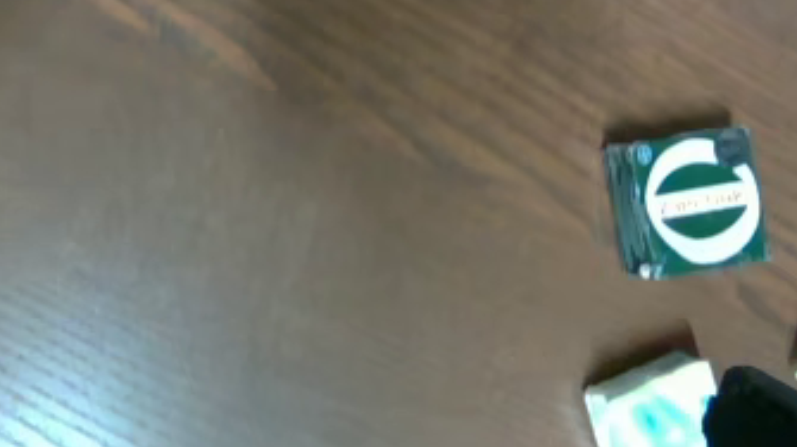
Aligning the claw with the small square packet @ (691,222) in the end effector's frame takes 6.4 in right and 4.4 in down.
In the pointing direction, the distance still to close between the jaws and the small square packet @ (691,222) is 8.8 in.
